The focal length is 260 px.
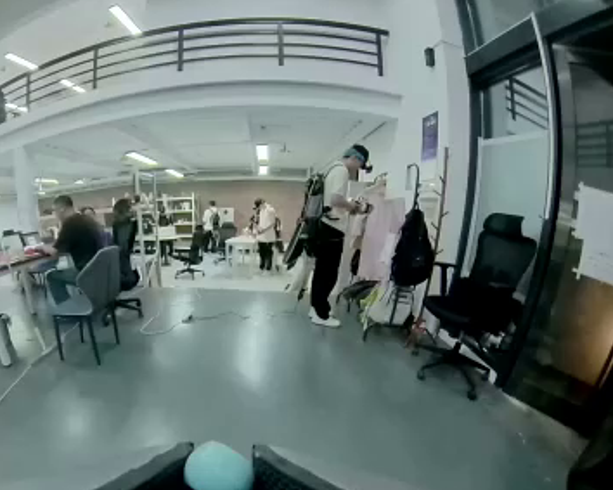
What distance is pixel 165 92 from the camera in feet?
9.208

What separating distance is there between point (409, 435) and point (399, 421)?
0.108 meters

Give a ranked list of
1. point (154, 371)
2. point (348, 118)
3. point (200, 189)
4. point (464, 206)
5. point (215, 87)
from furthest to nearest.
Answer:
point (200, 189) > point (348, 118) > point (215, 87) > point (464, 206) > point (154, 371)

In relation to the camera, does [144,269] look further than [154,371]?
Yes

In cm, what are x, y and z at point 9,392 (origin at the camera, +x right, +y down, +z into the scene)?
(-180.2, 80.7, 75.9)

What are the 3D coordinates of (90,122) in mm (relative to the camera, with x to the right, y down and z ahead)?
(-2617, -1816, 2676)

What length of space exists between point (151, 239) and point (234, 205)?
6.427 feet

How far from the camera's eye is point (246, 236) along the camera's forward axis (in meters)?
4.969

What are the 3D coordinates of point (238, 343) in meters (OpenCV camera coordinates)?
(-0.523, 0.773, 1.912)

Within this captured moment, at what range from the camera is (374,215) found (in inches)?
107.69

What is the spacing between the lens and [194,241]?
459.0 centimetres

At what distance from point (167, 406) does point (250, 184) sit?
4572mm

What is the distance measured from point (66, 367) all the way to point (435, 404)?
8.254ft

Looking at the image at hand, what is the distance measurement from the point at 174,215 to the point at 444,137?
173.96 inches

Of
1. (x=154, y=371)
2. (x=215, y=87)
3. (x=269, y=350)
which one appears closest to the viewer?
(x=154, y=371)

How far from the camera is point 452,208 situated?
8.039ft

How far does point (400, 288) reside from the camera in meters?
2.291

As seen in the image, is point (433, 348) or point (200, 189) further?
point (200, 189)

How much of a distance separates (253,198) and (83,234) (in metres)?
3.593

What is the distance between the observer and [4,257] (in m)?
1.263

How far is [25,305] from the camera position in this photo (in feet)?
6.500

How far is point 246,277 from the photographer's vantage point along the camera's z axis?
163.01 inches

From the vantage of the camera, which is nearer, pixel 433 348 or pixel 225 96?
pixel 433 348
